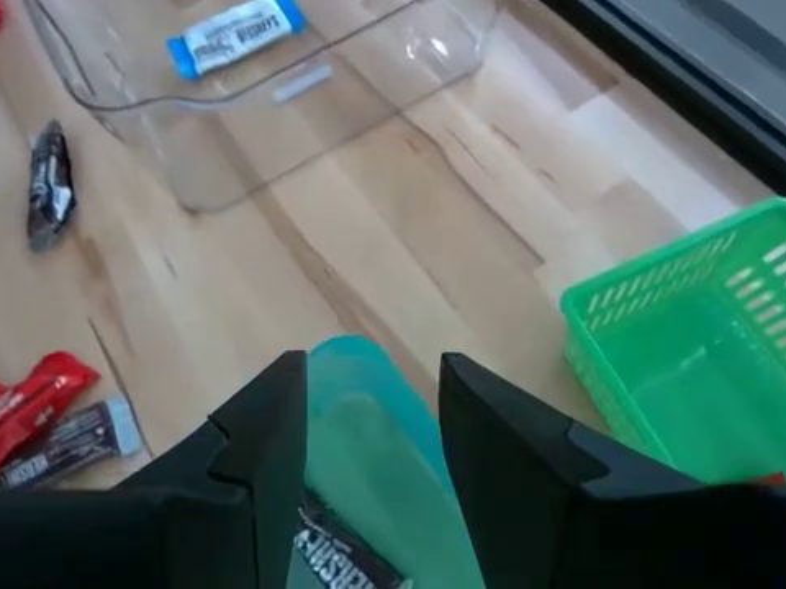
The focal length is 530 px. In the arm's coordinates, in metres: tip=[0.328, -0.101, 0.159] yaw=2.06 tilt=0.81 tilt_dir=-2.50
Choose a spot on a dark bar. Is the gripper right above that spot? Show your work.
Dark bar: pixel (344, 548)
Where the gripper would land: (410, 473)
Error right in the image ≈ -0.030 m
Error up in the image ≈ -0.034 m
Image right, in the arm's axes = (cos(yaw), sin(yaw)) = (cos(2.06), sin(2.06)) = (-0.470, 0.883)
Image up, in the arm's axes = (-sin(yaw), cos(yaw)) = (-0.883, -0.470)
Move = error right × image right + error up × image up = -0.030 × (-0.470, 0.883) + (-0.034) × (-0.883, -0.470) = (0.044, -0.011) m
New position = tip + move = (0.328, -0.101) + (0.044, -0.011) = (0.372, -0.112) m
Length of the move = √(0.044² + (-0.011)²) = 0.045 m
Lined up (within 0.02 m)? 0.045 ≥ 0.02, so no
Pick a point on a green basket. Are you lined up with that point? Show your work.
Green basket: pixel (721, 334)
Where the gripper would land: (410, 473)
Error right in the image ≈ 0.156 m
Error up in the image ≈ 0.061 m
Image right, in the arm's axes = (cos(yaw), sin(yaw)) = (cos(2.06), sin(2.06)) = (-0.470, 0.883)
Image up, in the arm's axes = (-sin(yaw), cos(yaw)) = (-0.883, -0.470)
Move = error right × image right + error up × image up = 0.156 × (-0.470, 0.883) + 0.061 × (-0.883, -0.470) = (-0.127, 0.109) m
New position = tip + move = (0.328, -0.101) + (-0.127, 0.109) = (0.201, 0.008) m
Length of the move = √((-0.127)² + 0.109²) = 0.167 m
Lined up (within 0.02 m)? 0.167 ≥ 0.02, so no
